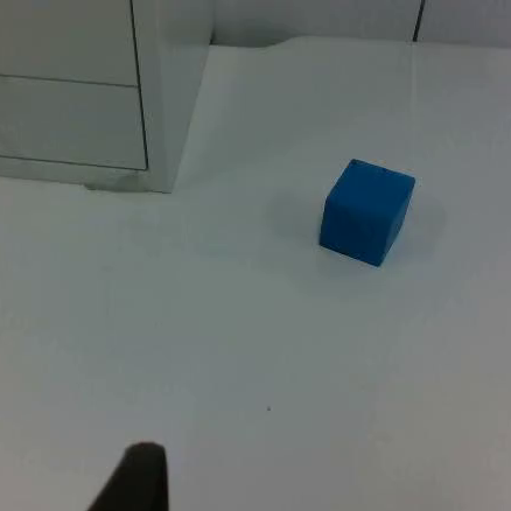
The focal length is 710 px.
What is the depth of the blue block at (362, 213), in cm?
50.6
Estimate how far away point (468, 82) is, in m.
0.668
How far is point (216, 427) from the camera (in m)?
0.438
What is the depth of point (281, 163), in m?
0.598
